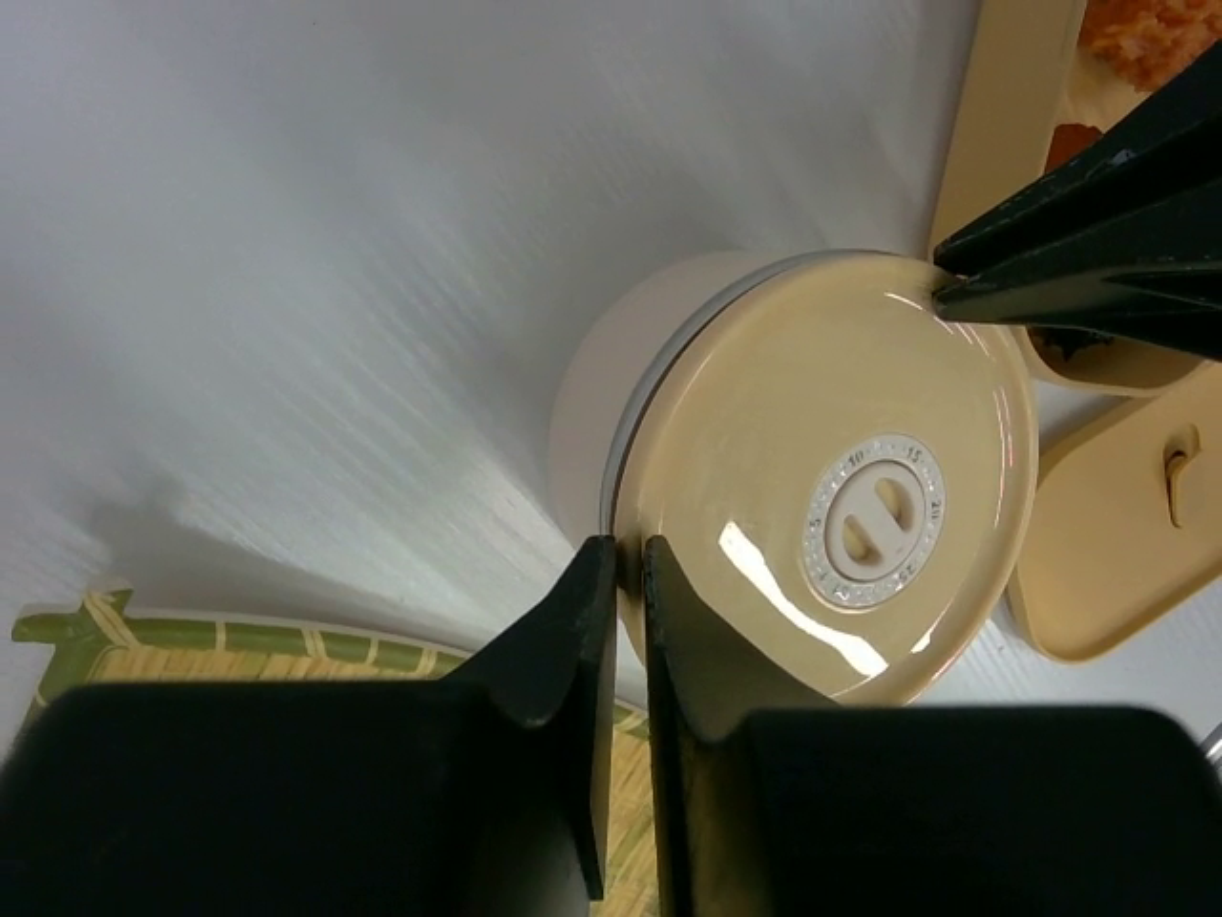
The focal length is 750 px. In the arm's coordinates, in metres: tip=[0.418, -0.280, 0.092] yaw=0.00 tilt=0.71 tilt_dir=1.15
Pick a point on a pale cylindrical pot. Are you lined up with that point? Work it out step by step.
Pale cylindrical pot: pixel (592, 383)
Going straight down, the gripper lands at: (546, 470)
Error right in the image ≈ 0.012 m
Error up in the image ≈ 0.026 m
Image right, in the arm's axes = (cos(yaw), sin(yaw)) = (cos(0.00), sin(0.00)) = (1.000, 0.000)
Image up, in the arm's axes = (-sin(yaw), cos(yaw)) = (0.000, 1.000)
Move = error right × image right + error up × image up = 0.012 × (1.000, 0.000) + 0.026 × (0.000, 1.000) = (0.012, 0.026) m
Goal = tip + move = (0.418, -0.280) + (0.012, 0.026) = (0.430, -0.254) m
Distance to move = √(0.012² + 0.026²) = 0.029 m
Lined up (within 0.02 m)? 0.029 ≥ 0.02, so no
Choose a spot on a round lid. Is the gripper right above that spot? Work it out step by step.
Round lid: pixel (841, 497)
Going straight down, the gripper lands at: (546, 470)
Error right in the image ≈ 0.053 m
Error up in the image ≈ 0.005 m (measured in the arm's xy plane; from this camera angle, the point appears below the landing spot)
Image right, in the arm's axes = (cos(yaw), sin(yaw)) = (cos(0.00), sin(0.00)) = (1.000, 0.000)
Image up, in the arm's axes = (-sin(yaw), cos(yaw)) = (0.000, 1.000)
Move = error right × image right + error up × image up = 0.053 × (1.000, 0.000) + 0.005 × (0.000, 1.000) = (0.053, 0.005) m
Goal = tip + move = (0.418, -0.280) + (0.053, 0.005) = (0.471, -0.275) m
Distance to move = √(0.053² + 0.005²) = 0.053 m
Lined up (within 0.02 m)? 0.053 ≥ 0.02, so no
